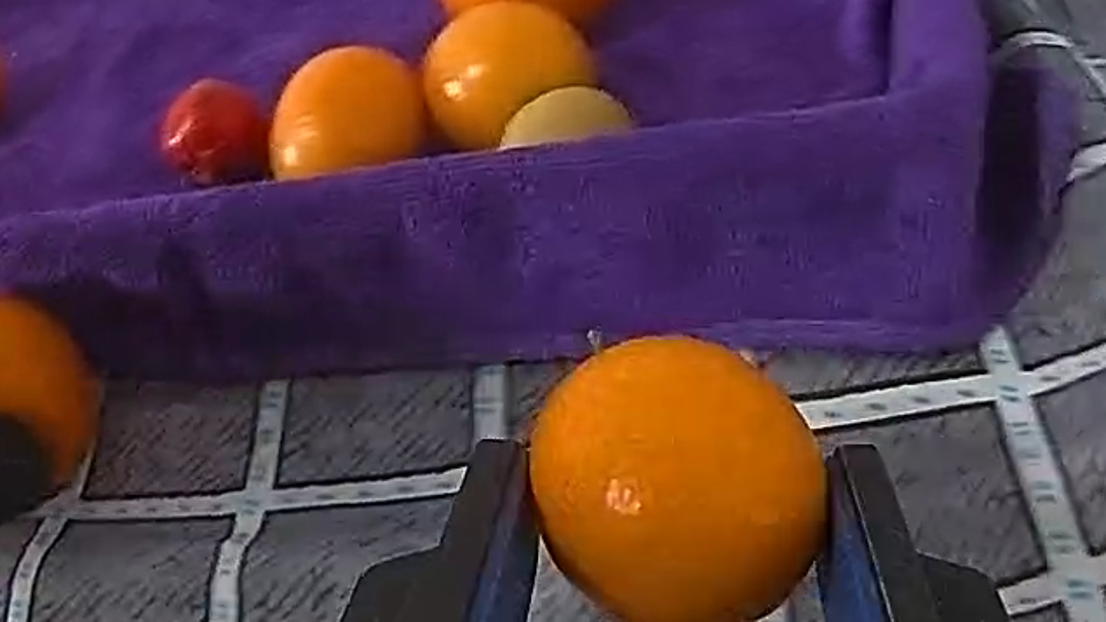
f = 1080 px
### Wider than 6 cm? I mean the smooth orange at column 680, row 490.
No.

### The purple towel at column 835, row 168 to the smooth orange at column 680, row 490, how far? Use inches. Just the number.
2.8

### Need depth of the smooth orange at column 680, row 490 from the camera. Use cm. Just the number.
10.2

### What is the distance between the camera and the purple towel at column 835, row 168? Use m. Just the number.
0.161

